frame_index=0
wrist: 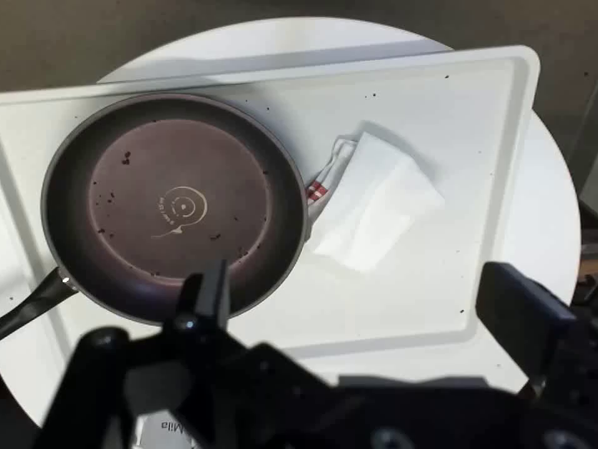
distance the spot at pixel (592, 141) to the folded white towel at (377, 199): 1150 millimeters
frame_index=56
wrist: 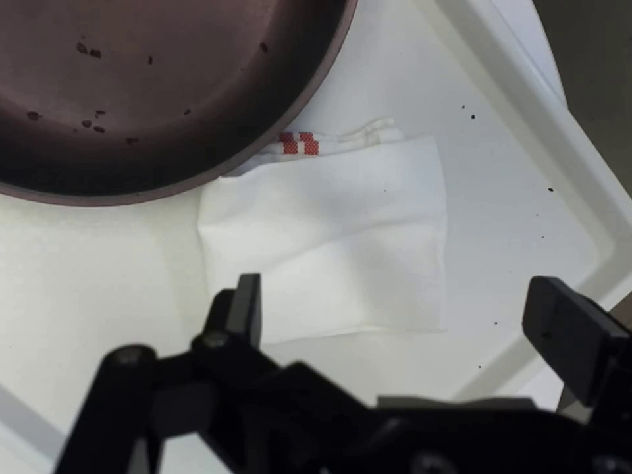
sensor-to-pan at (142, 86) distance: 321 millimeters
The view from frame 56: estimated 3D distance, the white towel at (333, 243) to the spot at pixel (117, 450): 280 millimeters
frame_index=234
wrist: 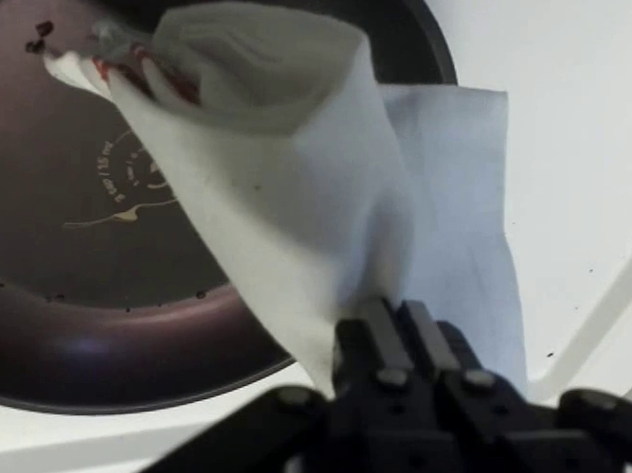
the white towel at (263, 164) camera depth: 154 millimeters
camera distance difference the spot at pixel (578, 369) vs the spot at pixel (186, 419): 130 millimeters
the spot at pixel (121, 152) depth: 368 millimeters
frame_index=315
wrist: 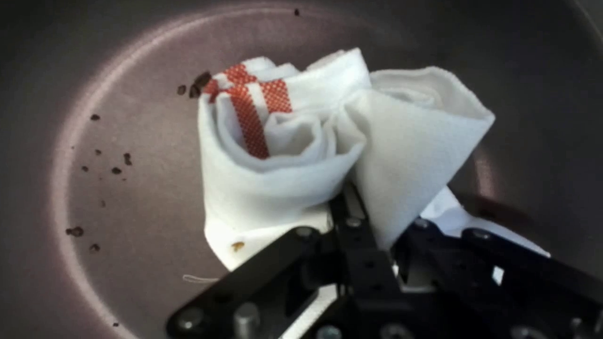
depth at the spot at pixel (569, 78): 131 millimeters
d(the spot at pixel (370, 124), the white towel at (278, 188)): 46 millimeters
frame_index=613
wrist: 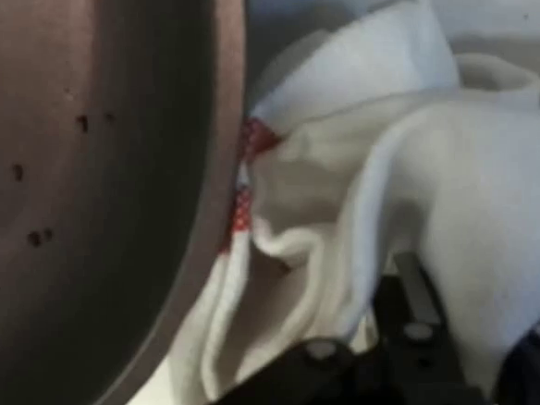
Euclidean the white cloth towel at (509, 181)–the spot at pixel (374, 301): 36 millimeters
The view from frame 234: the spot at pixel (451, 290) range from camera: 172 millimeters
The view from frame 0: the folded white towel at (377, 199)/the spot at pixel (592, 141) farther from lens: the spot at pixel (592, 141)
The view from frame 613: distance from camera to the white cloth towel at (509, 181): 133 millimeters
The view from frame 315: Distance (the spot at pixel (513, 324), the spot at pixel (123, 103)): 184 millimeters
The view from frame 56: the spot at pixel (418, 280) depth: 374 millimeters
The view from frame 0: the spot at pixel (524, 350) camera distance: 140 millimeters
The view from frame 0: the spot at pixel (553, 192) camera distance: 661 millimeters
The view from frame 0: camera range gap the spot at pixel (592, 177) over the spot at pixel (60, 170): 969 millimeters
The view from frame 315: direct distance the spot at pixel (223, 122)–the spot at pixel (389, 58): 89 millimeters
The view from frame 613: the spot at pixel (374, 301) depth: 138 millimeters
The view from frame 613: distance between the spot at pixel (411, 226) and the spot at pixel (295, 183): 29 millimeters
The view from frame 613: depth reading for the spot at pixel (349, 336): 137 millimeters
